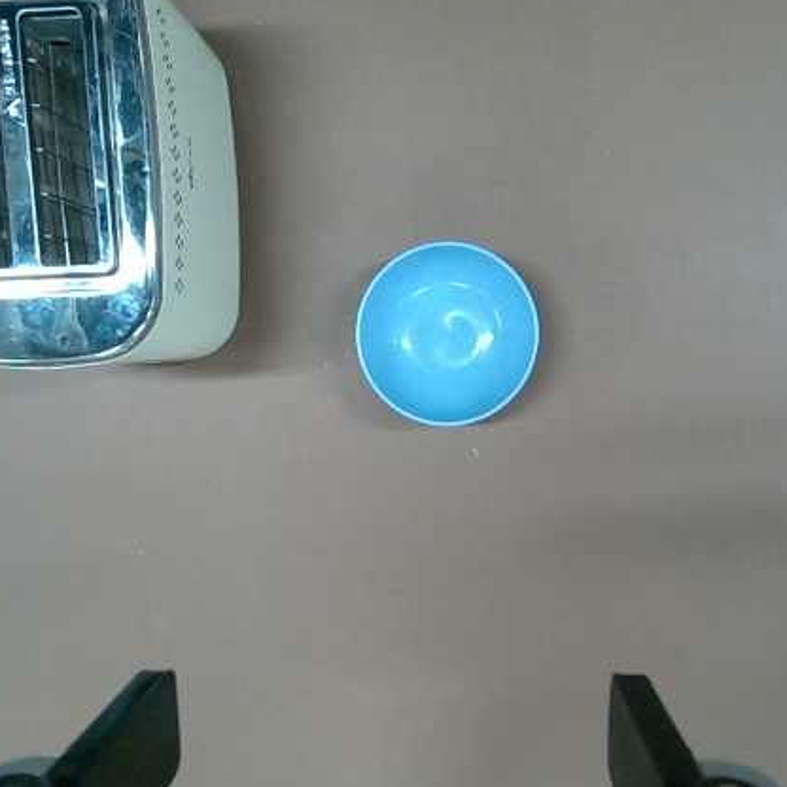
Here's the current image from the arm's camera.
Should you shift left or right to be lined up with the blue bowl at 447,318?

Right

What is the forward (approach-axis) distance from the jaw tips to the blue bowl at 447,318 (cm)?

Around 42.3 cm

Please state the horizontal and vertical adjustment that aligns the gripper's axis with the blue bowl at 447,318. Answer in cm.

1.6 cm right, 12.2 cm up

